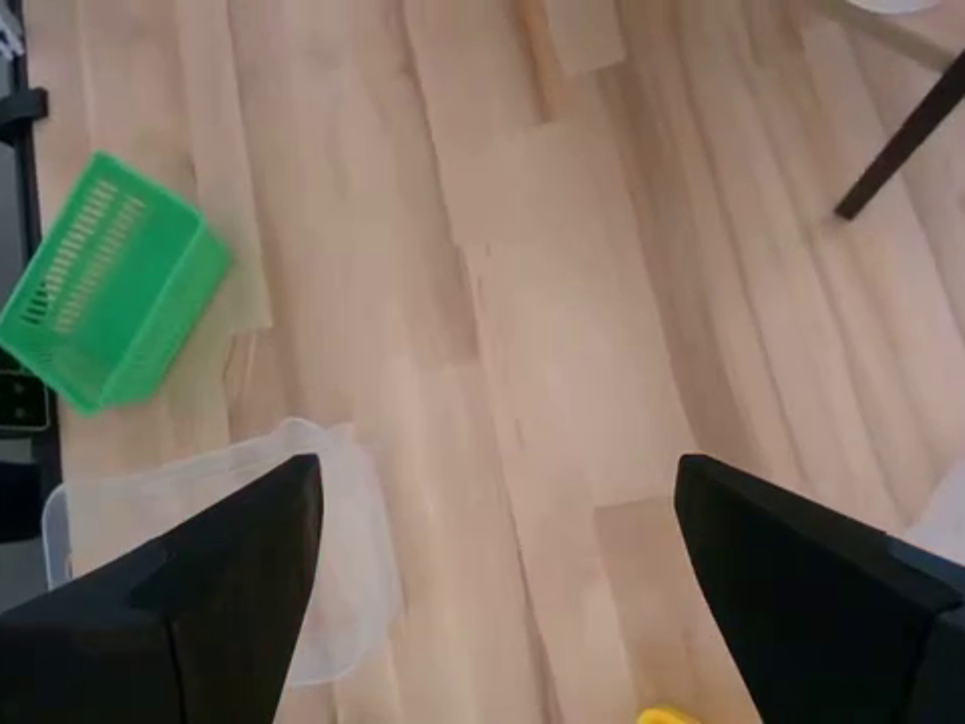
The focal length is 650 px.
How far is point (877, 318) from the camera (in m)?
0.353
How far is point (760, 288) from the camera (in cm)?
37.2
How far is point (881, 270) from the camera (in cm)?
35.6
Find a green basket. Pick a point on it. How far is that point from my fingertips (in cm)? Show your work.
Where the fingertips would meet: at (508, 478), depth ≈ 10.9 cm
Green basket: at (127, 268), depth ≈ 49.7 cm
Ahead = object depth − fingertip depth = 49.7 − 10.9 = 38.8 cm
Right of the fingertips ≈ -25.4 cm
Down from the fingertips ≈ -9.4 cm
Distance = √(ahead² + right² + down²) = √(38.8² + (-25.4)² + (-9.4)²) = 47.3 cm
